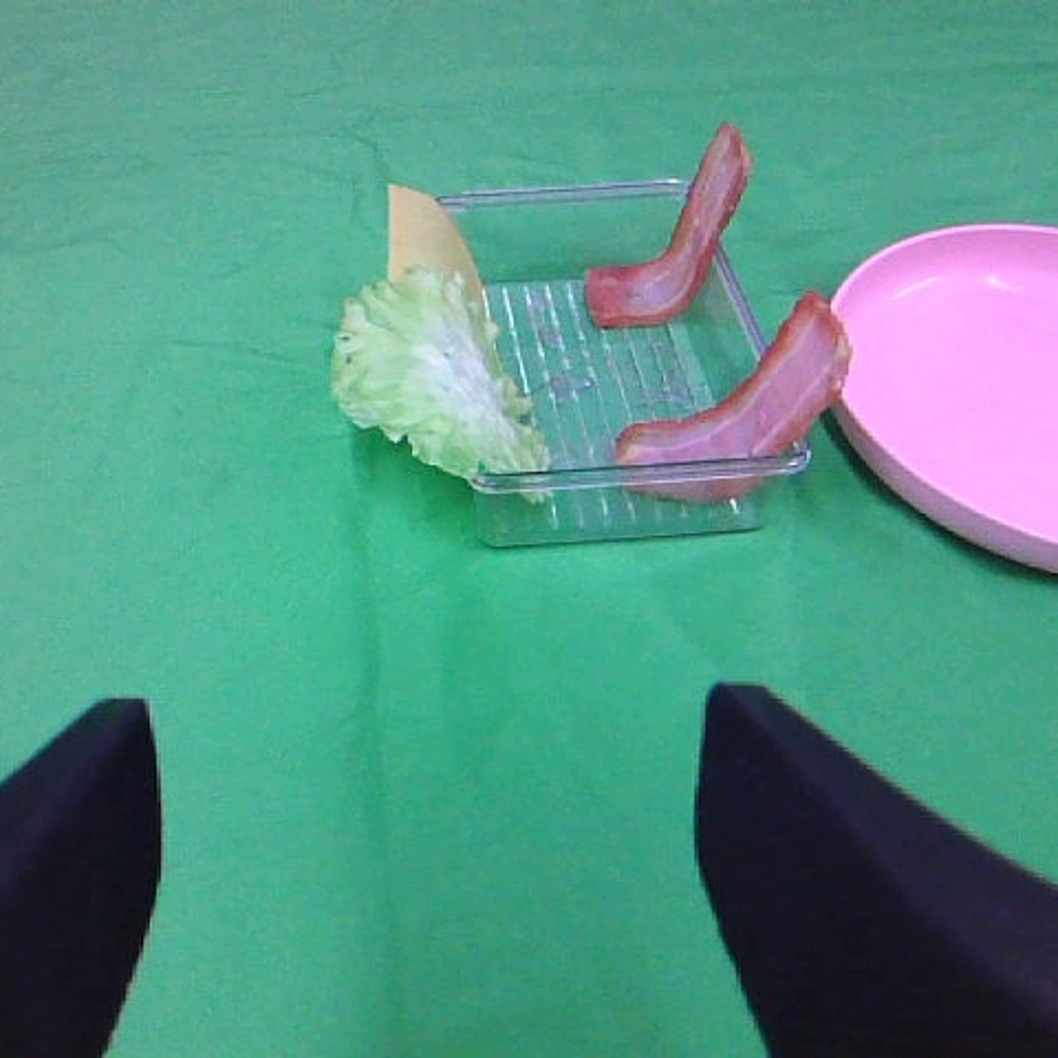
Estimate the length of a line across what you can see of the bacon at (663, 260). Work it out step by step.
Actual size ≈ 10.1 cm
Opposite edges: (605, 325), (751, 163)
Apparent size = √((751 - 605)² + (325 - 163)²) = 218 px
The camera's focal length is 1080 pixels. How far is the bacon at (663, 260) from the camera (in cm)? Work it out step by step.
Depth = focal length · actual size / apparent size = 1080 · 10.1 / 218 = 50.0 cm
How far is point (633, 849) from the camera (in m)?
0.37
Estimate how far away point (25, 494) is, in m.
0.47
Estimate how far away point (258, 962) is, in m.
0.34
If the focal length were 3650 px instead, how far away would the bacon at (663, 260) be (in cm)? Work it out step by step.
Depth = focal length · actual size / apparent size = 3650 · 10.1 / 218 = 169.1 cm
